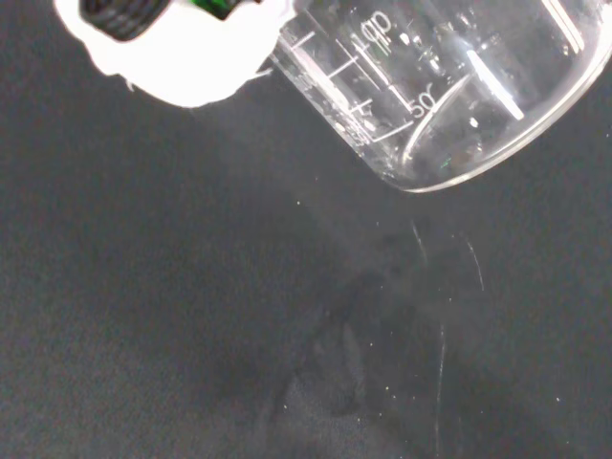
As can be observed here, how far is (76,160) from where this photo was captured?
0.245 metres

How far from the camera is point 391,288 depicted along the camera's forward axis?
302mm

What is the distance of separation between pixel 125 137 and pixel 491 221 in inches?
7.77

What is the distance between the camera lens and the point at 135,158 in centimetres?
25.4

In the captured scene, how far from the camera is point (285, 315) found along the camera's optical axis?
0.917 ft

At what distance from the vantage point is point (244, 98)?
0.894ft

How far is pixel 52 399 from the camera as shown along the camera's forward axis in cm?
24.1

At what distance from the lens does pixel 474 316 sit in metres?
0.321

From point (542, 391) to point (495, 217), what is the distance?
0.344 ft

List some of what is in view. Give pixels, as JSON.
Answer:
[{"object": "held beaker", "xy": [430, 86]}]

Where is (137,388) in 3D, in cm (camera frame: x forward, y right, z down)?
(25.3, -7.4, 6.8)

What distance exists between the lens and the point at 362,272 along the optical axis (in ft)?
0.970

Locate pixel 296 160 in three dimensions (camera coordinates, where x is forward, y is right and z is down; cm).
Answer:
(28.3, -0.6, -3.4)

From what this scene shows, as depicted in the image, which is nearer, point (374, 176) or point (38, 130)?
point (38, 130)

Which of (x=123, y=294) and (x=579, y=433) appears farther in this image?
(x=579, y=433)

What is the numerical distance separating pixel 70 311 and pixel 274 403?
10.1cm

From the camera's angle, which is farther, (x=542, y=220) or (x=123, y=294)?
(x=542, y=220)

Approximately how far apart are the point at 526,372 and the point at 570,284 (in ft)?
0.194
